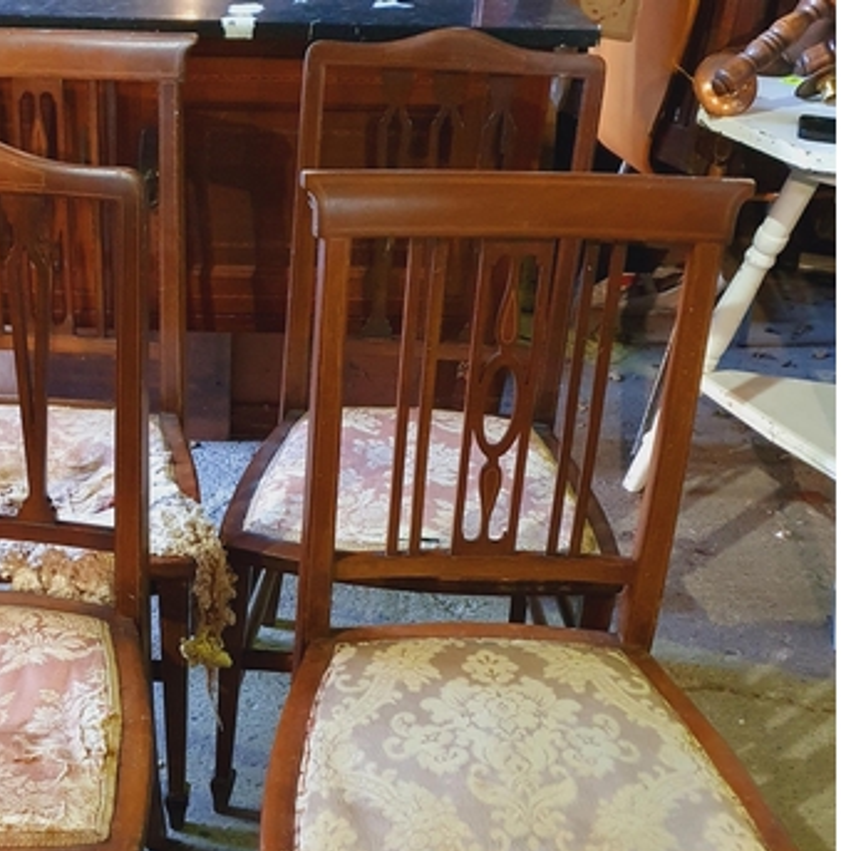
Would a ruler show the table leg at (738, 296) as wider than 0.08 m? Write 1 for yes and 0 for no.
0
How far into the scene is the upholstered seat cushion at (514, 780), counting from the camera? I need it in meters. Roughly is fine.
Around 1.5 m
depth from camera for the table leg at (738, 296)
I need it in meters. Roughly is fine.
Around 2.6 m
